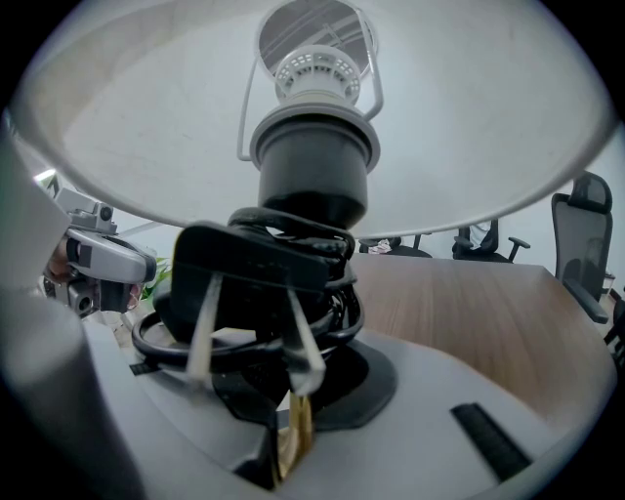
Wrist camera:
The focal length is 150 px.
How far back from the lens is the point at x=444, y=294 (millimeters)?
Approximately 264 mm.
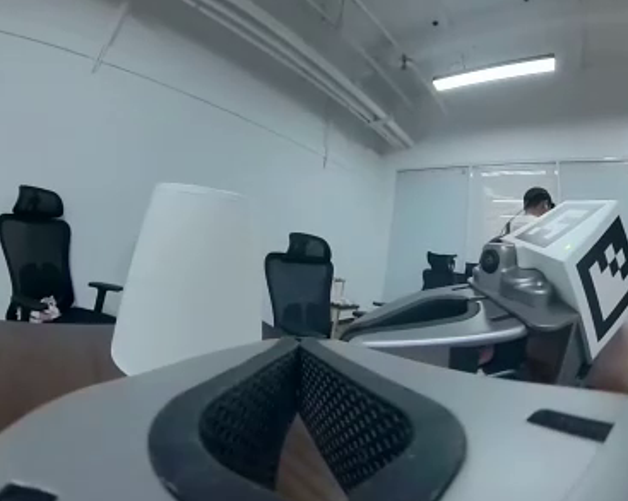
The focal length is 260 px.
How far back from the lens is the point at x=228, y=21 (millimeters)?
Approximately 1514 mm.
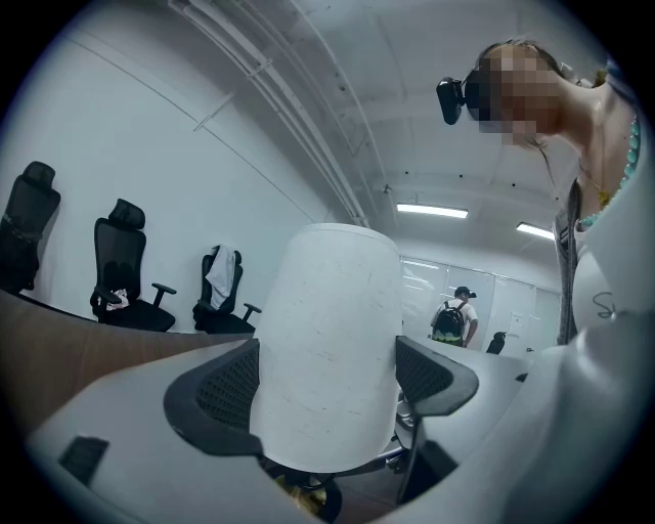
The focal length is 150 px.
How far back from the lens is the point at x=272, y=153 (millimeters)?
Approximately 1785 mm.
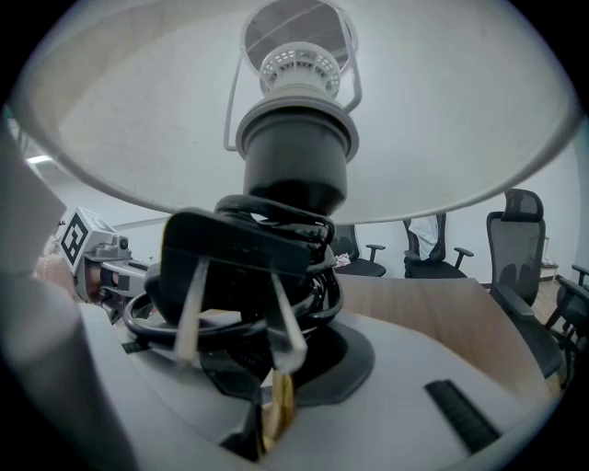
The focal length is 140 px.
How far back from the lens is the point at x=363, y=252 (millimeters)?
Approximately 1681 mm.
